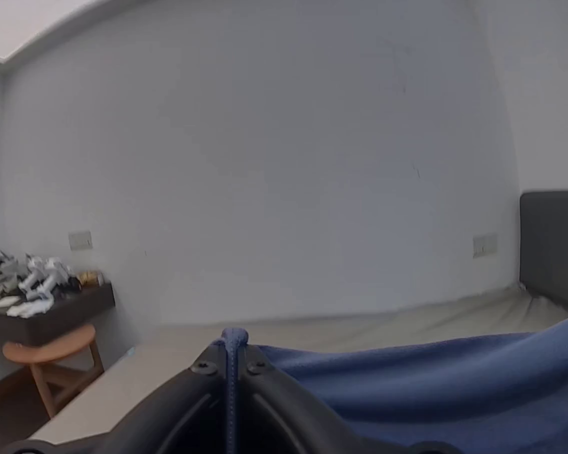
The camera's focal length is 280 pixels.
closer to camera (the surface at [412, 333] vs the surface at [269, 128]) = The surface at [412, 333]
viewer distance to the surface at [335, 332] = 4 ft
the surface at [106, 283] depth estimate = 4 ft
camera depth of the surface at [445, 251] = 4 ft
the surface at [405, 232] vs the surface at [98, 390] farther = The surface at [405, 232]
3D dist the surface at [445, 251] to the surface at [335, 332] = 2 ft
